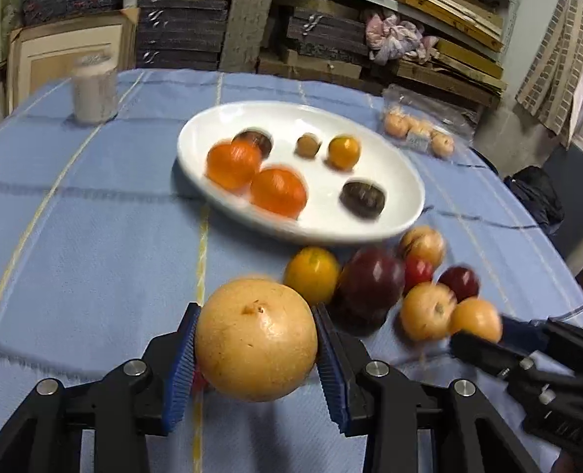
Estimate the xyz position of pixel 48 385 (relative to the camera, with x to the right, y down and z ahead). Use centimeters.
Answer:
(-6.6, 4.3, 5.6)

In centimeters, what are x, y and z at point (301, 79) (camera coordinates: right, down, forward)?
(5.9, -70.5, 123.8)

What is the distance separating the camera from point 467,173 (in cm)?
46.8

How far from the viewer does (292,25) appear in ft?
3.54

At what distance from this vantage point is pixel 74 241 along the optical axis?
0.19 m

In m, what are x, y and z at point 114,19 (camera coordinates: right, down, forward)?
(-0.682, -0.883, 0.830)

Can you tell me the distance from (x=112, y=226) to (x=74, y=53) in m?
1.22

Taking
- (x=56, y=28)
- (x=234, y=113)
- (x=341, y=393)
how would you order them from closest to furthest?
(x=341, y=393) → (x=234, y=113) → (x=56, y=28)

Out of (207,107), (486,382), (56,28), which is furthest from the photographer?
(56,28)

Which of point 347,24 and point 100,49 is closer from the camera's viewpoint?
point 100,49

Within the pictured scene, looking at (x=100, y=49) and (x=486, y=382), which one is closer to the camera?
(x=486, y=382)

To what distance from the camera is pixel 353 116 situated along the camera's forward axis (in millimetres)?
512

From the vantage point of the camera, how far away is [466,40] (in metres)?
1.13

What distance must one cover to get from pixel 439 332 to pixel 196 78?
0.55 m

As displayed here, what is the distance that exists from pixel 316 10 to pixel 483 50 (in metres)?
0.94

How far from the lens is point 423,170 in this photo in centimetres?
42.3

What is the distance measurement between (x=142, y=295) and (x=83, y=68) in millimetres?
305

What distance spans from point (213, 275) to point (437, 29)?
162.5cm

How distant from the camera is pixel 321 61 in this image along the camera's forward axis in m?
1.20

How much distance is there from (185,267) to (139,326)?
0.06 meters

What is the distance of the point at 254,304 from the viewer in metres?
0.10

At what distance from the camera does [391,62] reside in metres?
1.17

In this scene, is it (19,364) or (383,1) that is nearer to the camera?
(19,364)
